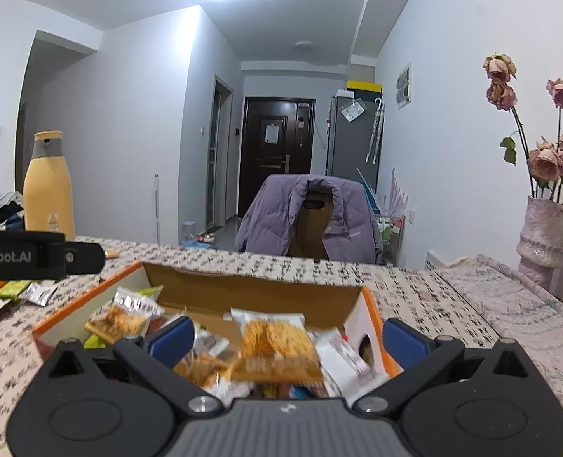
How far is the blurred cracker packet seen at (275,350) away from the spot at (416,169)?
Roughly 1.90 metres
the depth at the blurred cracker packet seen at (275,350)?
Roughly 0.19 metres
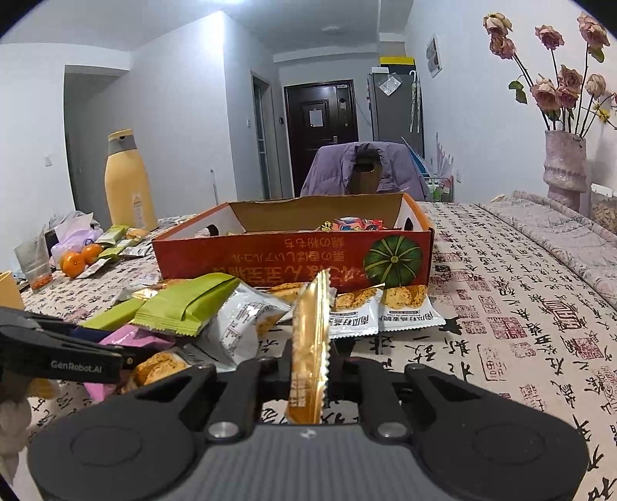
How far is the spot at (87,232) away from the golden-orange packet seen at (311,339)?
Roughly 0.75 metres
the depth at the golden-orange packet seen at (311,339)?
Roughly 0.10 metres
